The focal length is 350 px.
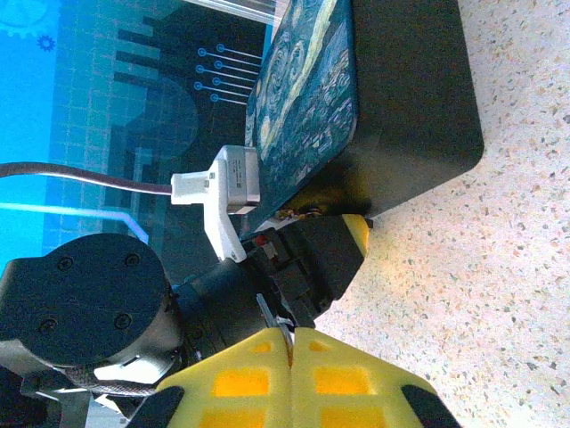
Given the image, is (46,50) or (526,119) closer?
(526,119)

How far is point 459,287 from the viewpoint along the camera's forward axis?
20.3cm

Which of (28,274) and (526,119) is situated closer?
(28,274)

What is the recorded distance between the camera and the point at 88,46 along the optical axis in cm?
70.3

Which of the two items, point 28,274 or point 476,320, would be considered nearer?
point 28,274

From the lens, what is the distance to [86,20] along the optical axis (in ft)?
2.282

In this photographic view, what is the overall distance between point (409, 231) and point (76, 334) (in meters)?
0.208

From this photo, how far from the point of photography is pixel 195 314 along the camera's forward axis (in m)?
0.199

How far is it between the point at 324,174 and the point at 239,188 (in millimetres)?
75

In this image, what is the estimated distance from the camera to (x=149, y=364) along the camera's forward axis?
151mm

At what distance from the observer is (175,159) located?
0.783 meters

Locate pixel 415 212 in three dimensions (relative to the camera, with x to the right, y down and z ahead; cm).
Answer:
(9.1, -0.3, 24.6)

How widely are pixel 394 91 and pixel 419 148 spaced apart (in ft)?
0.100

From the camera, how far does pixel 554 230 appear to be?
0.512ft

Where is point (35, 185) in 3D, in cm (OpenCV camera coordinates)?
(-51.2, -6.4, 70.3)

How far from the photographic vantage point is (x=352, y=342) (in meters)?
0.306

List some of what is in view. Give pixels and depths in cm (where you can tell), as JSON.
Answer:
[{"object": "box", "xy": [410, 98], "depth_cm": 17.5}, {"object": "granular table", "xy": [499, 267], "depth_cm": 18.0}, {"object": "thin grey metal key", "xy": [268, 316]}]

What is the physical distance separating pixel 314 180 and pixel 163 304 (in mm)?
102
